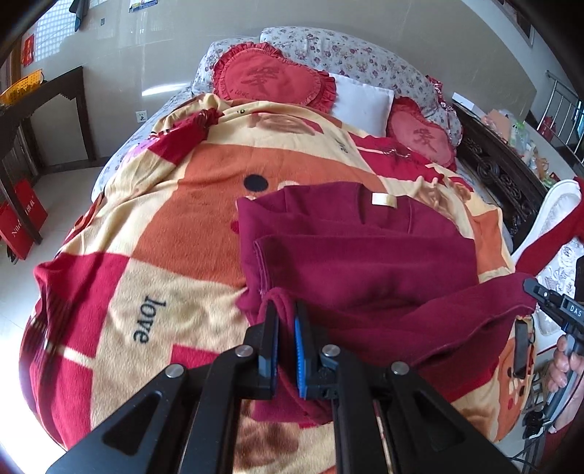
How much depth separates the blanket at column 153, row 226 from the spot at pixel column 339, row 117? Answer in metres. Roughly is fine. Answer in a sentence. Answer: The additional distance from the camera to the spot at pixel column 339, row 117, beyond the blanket at column 153, row 226, is 0.42 metres.
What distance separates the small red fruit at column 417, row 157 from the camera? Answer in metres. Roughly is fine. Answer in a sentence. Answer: I can't spot any small red fruit.
